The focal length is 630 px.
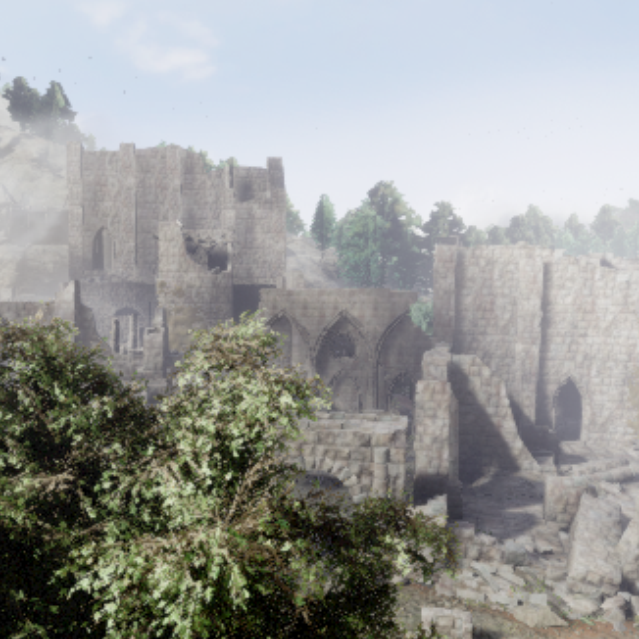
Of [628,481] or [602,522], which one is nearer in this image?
[602,522]

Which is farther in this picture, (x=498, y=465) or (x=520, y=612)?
(x=498, y=465)

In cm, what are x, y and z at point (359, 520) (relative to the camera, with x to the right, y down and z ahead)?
(50, 260, 806)

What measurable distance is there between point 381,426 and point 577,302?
21.6 meters

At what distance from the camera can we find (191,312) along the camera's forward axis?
5060 cm

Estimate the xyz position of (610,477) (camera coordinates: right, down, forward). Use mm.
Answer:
(13614, 7482, 30121)

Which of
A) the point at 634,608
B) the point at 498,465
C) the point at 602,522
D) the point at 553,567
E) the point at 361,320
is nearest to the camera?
the point at 634,608

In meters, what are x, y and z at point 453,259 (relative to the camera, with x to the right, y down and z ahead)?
(8.21, -3.63, 39.41)

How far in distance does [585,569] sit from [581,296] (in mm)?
22323

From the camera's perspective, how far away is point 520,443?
97.3 feet

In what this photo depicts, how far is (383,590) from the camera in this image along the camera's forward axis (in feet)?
27.9

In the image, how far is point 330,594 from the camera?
29.2 ft

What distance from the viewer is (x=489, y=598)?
1917cm

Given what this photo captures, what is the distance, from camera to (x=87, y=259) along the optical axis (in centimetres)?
5873

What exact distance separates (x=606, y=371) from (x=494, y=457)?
1240 centimetres

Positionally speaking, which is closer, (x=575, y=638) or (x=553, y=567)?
(x=575, y=638)

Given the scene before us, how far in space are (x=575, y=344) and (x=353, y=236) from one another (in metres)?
42.6

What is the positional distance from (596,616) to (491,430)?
12028mm

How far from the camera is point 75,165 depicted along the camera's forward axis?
57.9 metres

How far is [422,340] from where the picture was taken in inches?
1594

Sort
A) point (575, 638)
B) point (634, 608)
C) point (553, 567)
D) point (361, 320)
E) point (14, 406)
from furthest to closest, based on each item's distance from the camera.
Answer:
point (361, 320) > point (553, 567) > point (634, 608) > point (575, 638) > point (14, 406)

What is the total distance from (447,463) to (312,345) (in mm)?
17422

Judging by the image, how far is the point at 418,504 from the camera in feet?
70.7
